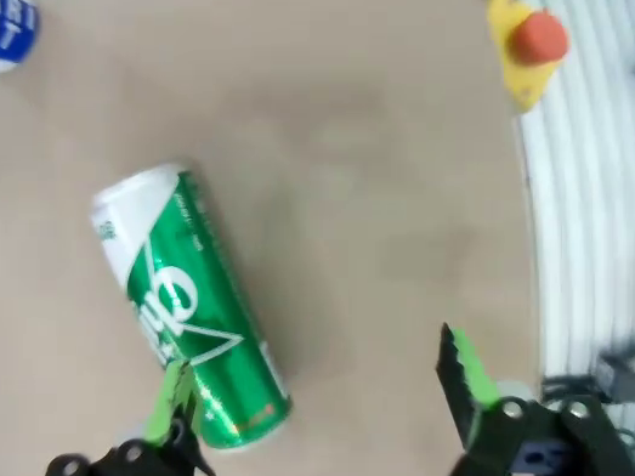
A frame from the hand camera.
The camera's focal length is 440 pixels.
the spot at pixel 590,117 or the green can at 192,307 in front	The green can at 192,307.
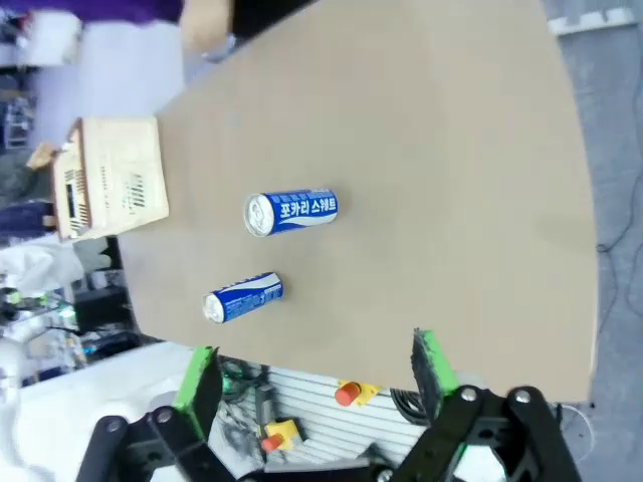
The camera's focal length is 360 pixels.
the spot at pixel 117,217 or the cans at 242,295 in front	The cans at 242,295.
